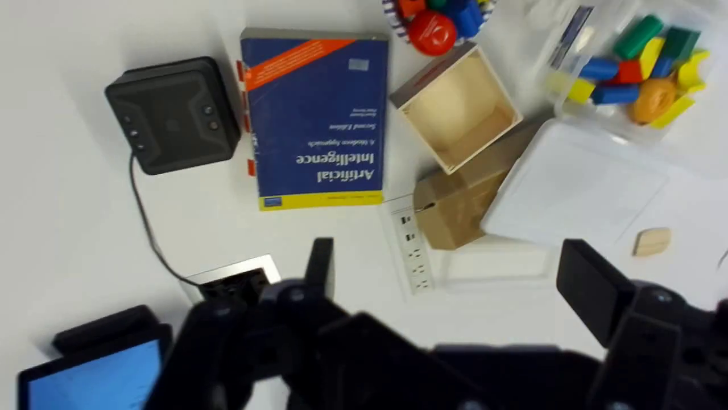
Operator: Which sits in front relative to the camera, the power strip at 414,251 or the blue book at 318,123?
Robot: The blue book.
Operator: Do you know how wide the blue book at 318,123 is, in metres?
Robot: 0.185 m.
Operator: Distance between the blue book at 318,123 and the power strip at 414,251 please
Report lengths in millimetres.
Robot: 311 mm.
